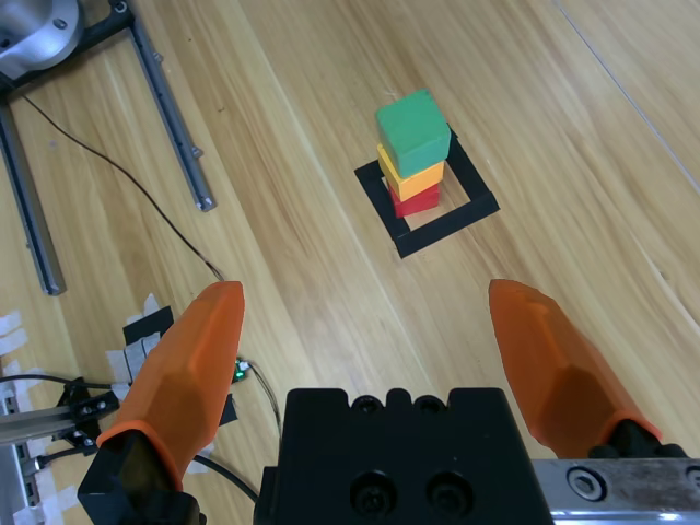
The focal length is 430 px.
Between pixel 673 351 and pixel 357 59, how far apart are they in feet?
1.32

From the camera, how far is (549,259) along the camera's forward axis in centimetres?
38.1

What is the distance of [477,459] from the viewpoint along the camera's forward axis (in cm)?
7.0

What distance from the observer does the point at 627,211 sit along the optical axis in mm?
377

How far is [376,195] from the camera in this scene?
418 millimetres

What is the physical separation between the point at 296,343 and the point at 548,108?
327mm

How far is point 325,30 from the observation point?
0.46 m

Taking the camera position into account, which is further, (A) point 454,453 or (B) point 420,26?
(B) point 420,26

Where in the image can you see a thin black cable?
[132,181]

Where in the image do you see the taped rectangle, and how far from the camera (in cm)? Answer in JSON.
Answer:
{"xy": [473, 203], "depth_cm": 40.1}

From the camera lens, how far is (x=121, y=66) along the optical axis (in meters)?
0.50

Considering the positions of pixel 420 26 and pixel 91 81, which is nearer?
pixel 420 26

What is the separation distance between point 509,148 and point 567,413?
1.155 ft

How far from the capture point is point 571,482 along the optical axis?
0.07 meters

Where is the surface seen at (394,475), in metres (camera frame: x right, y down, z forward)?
(0.007, 0.032, 0.068)

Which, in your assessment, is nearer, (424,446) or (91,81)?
(424,446)

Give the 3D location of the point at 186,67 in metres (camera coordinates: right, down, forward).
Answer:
(-0.186, -0.233, 0.484)

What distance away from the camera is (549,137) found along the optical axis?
1.314 ft

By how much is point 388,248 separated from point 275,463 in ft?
0.73
